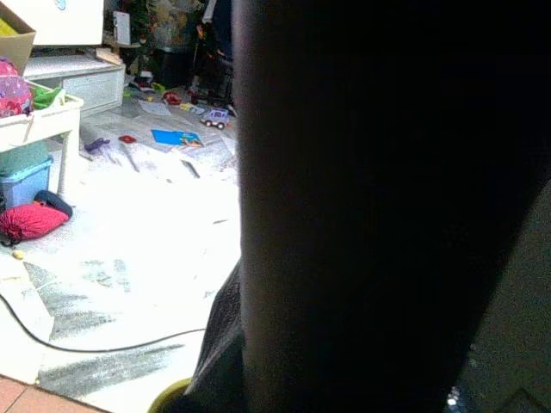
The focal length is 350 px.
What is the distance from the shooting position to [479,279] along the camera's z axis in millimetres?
61

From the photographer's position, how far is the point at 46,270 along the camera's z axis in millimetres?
1027

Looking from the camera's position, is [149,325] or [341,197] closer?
[341,197]

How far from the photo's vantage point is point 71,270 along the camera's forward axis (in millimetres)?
1049

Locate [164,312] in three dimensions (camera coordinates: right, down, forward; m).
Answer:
(-0.323, 0.318, 1.019)

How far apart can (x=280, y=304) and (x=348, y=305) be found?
0.040 ft

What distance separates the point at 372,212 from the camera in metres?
0.06

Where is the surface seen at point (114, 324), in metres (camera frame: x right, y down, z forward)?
(-0.432, 0.326, 0.941)

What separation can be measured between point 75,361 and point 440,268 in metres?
0.99

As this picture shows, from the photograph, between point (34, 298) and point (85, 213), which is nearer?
point (34, 298)

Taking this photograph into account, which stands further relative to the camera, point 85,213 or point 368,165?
point 85,213

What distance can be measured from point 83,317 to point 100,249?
279mm

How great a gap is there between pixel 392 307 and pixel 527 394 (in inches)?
20.25

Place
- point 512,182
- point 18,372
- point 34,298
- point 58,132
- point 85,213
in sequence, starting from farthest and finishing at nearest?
point 85,213 → point 58,132 → point 34,298 → point 18,372 → point 512,182

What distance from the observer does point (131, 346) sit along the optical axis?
0.90 metres

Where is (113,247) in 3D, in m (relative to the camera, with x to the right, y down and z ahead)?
(-0.547, 0.150, 1.185)

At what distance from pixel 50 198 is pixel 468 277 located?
4.633ft

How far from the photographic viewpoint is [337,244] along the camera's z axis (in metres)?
0.07

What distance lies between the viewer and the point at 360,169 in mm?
63

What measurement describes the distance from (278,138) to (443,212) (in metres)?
0.03

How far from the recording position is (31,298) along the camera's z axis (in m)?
0.94

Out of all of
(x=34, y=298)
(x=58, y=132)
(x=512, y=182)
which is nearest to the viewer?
(x=512, y=182)

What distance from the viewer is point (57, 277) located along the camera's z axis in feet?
3.33
